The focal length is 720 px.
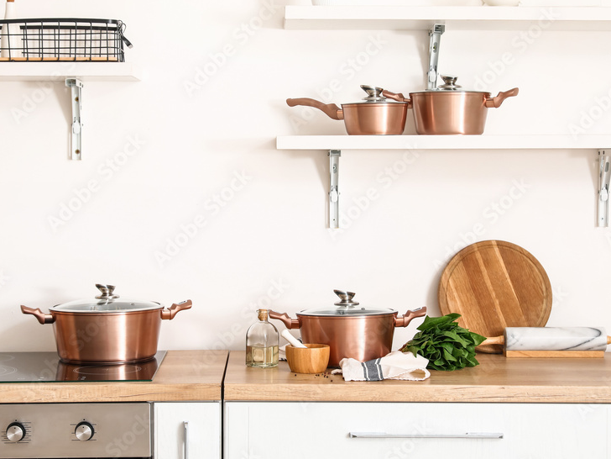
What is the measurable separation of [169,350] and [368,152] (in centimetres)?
86

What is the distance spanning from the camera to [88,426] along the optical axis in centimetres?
168

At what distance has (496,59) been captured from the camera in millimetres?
2230

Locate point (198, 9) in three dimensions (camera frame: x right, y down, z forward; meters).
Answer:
(-0.33, -0.67, 2.18)

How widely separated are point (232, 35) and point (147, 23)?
265 mm

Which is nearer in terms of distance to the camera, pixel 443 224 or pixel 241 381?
pixel 241 381

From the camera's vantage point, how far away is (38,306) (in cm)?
217

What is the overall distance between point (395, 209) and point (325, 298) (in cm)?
35

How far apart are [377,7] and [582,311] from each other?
112cm

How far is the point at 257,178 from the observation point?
2.21 meters

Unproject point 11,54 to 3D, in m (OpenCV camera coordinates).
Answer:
(-0.84, -0.50, 2.00)

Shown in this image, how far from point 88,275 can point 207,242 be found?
0.38 meters

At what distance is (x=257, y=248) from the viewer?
7.27ft

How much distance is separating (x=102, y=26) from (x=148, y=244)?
655 mm

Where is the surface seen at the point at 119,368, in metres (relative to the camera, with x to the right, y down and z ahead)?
(-0.49, 0.36, 1.86)

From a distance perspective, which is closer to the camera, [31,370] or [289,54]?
[31,370]

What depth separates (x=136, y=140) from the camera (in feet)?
7.16

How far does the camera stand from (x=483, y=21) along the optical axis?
2.10 metres

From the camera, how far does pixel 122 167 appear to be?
7.16 ft

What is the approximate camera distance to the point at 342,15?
200cm

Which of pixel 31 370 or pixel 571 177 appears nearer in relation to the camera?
pixel 31 370
